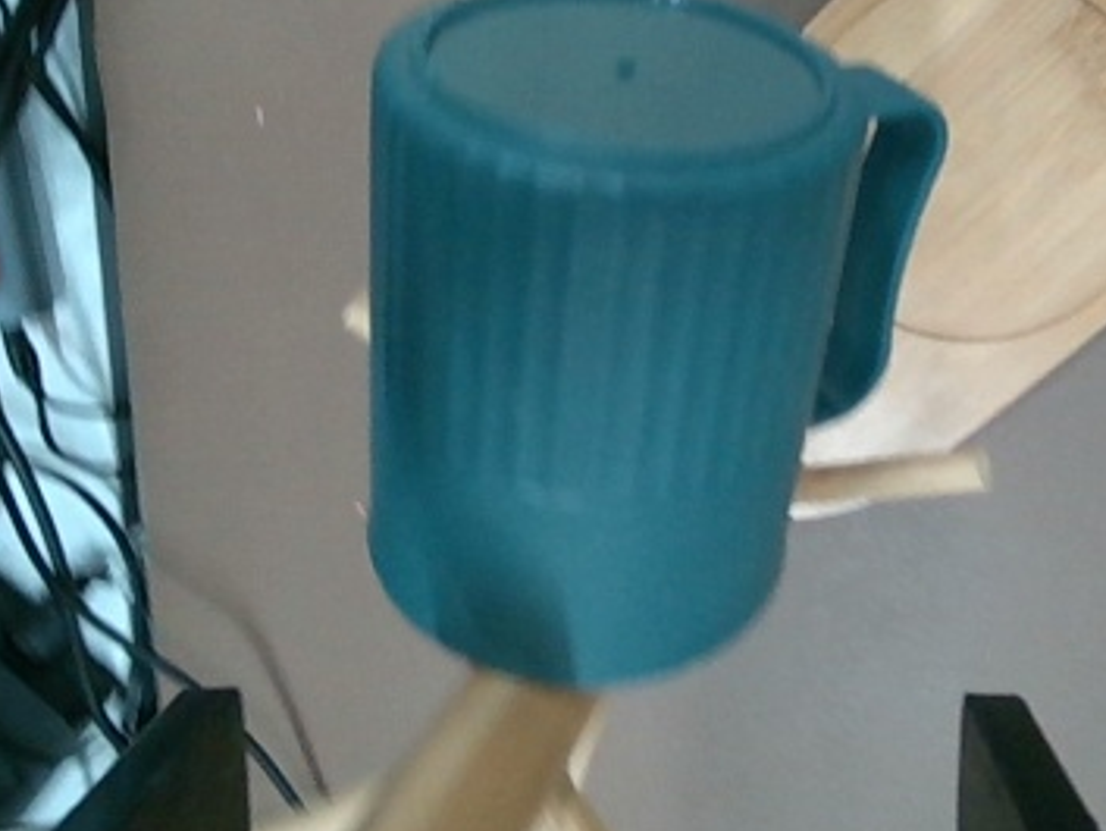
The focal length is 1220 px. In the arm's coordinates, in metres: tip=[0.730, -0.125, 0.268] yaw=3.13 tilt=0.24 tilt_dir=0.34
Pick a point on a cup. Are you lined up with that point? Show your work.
Cup: pixel (643, 211)
Spot straight below the gripper: (670, 635)
Error right in the image ≈ 0.004 m
Error up in the image ≈ 0.073 m
Image right, in the arm's axes = (cos(yaw), sin(yaw)) = (cos(3.13), sin(3.13)) = (-1.000, 0.012)
Image up, in the arm's axes = (-sin(yaw), cos(yaw)) = (-0.012, -1.000)
Move = error right × image right + error up × image up = 0.004 × (-1.000, 0.012) + 0.073 × (-0.012, -1.000) = (-0.005, -0.073) m
Goal = tip + move = (0.730, -0.125) + (-0.005, -0.073) = (0.725, -0.198) m
Distance to move = √((-0.005)² + (-0.073)²) = 0.073 m
Lined up (within 0.02 m)? 0.073 ≥ 0.02, so no
